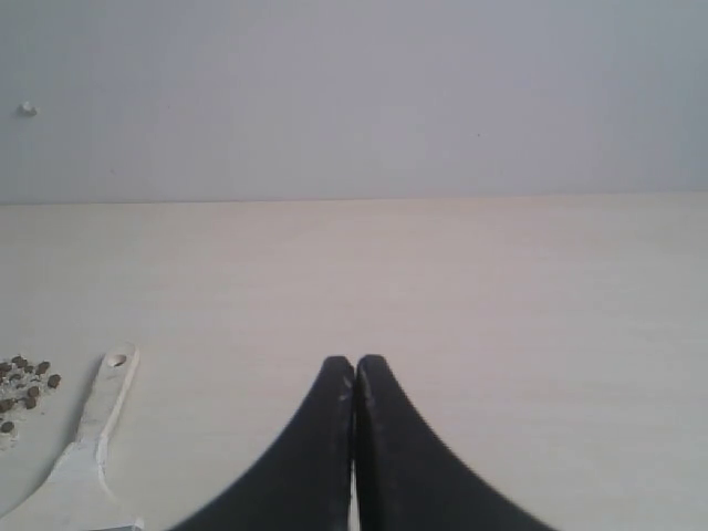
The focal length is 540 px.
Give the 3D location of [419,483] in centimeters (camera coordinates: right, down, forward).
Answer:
(0.9, 3.1, 7.2)

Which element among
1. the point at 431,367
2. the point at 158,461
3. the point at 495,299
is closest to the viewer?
the point at 158,461

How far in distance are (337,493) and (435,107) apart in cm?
59.7

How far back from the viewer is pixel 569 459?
0.339m

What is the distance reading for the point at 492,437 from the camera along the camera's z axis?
1.165ft

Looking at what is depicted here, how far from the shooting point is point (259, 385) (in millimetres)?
405

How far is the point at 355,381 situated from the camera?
0.103 meters

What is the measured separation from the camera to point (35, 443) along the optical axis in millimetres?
364

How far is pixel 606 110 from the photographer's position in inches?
24.19

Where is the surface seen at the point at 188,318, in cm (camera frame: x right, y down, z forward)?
(-14.5, 6.5, 48.3)

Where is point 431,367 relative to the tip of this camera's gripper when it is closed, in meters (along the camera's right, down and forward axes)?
(0.061, 0.062, 0.294)

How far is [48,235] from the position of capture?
2.094ft

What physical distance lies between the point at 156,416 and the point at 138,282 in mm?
192

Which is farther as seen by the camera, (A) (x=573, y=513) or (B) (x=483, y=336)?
(B) (x=483, y=336)

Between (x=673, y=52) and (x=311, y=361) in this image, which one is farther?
(x=673, y=52)

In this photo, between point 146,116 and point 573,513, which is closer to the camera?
point 573,513

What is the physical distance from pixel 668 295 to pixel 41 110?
708 mm

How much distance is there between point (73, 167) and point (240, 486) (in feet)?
2.389

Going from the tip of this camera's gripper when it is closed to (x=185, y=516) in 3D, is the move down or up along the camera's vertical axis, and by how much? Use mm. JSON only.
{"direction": "down", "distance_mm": 124}

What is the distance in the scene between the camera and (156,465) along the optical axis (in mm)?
346

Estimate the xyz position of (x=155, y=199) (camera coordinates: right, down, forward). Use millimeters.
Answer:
(-258, -58, 718)

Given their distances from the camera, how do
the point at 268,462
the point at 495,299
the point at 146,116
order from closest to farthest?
the point at 268,462 < the point at 495,299 < the point at 146,116

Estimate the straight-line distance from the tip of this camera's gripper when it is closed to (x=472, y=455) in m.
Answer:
0.257

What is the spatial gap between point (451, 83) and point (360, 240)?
8.05 inches

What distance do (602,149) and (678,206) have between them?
0.107m

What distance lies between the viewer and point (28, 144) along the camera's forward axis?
0.689 metres

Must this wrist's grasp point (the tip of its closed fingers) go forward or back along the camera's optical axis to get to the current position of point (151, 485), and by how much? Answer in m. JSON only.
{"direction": "forward", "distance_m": 0.213}
